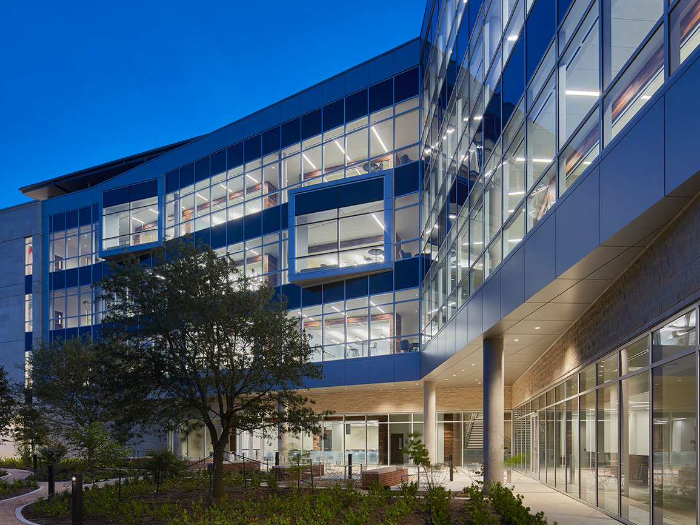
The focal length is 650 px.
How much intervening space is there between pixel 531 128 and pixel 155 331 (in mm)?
11501

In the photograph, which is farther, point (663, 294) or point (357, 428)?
point (357, 428)

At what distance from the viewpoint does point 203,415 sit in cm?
1893

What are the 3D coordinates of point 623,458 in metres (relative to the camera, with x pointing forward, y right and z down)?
(13.40, 5.57, 3.97)

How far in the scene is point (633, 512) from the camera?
12731 mm

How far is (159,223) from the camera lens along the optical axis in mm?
44045

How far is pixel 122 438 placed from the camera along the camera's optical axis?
64.8 feet

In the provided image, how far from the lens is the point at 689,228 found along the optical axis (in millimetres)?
8948

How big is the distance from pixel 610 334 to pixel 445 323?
11.2 meters

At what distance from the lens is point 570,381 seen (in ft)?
61.8

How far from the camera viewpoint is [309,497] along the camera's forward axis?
17162mm

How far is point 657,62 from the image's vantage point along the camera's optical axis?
891cm

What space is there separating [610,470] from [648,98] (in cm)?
884

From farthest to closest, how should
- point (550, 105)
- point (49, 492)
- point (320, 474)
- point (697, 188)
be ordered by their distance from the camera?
1. point (320, 474)
2. point (49, 492)
3. point (550, 105)
4. point (697, 188)

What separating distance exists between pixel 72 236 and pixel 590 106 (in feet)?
150

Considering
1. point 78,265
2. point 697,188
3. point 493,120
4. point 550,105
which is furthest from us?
point 78,265

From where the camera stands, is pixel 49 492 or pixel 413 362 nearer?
pixel 49 492

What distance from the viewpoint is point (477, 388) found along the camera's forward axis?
120 feet

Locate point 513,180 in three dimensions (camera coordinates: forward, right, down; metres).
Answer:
(15.48, 3.87, -1.96)

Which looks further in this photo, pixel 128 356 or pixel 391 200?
pixel 391 200

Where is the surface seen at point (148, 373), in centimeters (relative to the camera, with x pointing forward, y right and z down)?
(1850, -570, 313)

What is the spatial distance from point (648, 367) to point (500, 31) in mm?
9948

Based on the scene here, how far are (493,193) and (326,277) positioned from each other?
18.1 metres
